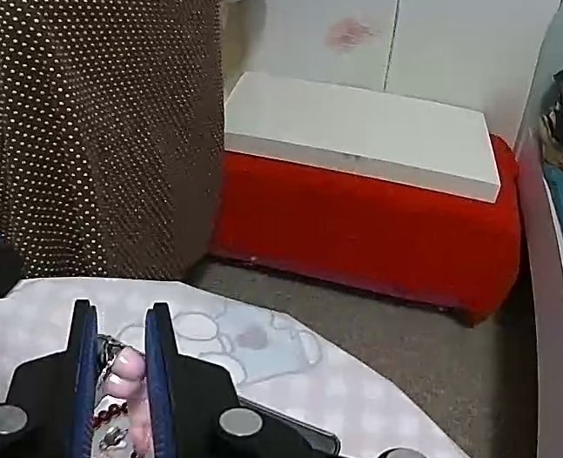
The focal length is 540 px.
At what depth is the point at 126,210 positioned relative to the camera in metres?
0.76

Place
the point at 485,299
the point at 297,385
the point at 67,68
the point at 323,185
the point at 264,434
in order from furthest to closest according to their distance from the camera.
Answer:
the point at 485,299, the point at 323,185, the point at 67,68, the point at 297,385, the point at 264,434

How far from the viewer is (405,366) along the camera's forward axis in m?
1.18

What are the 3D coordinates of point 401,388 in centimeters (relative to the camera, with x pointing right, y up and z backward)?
(28.0, -34.5, -113.5)

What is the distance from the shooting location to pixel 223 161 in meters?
1.10

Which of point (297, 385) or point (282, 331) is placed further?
point (282, 331)

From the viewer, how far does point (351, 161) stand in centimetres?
109.1

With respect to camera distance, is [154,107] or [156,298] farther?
[154,107]

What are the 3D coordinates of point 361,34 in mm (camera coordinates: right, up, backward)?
(210, 450, -1222)

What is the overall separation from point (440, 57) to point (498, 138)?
0.840 feet

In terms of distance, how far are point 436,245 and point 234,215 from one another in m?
0.45

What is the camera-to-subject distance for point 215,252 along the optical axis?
127.3 centimetres

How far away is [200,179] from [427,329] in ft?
2.17

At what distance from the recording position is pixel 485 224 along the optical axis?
3.481ft

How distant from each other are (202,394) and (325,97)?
1214mm

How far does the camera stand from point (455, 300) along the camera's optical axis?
1215mm

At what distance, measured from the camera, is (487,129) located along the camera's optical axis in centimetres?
120.7
